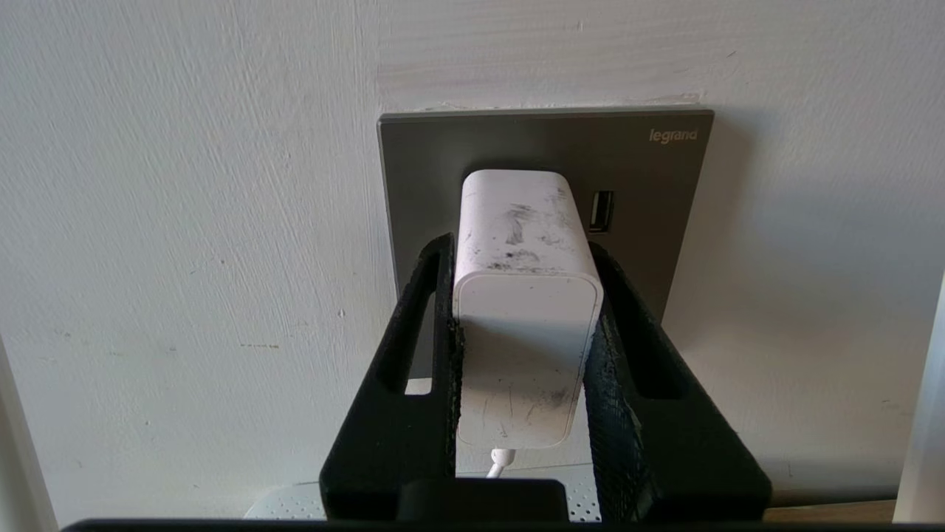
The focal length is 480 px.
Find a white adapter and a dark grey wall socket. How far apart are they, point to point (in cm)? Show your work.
White adapter: pixel (526, 295), depth ~ 9.5 cm
Dark grey wall socket: pixel (545, 141), depth ~ 12.6 cm
Gap in the image plane ~ 4.0 cm
Depth gap = 12.6 - 9.5 = 3.1 cm
Distance = sqrt(gap in the image plane**2 + depth gap**2) = sqrt(4.0**2 + 3.1**2) = 5.1 cm
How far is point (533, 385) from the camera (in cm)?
10.8
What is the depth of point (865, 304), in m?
0.169
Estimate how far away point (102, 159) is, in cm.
13.7
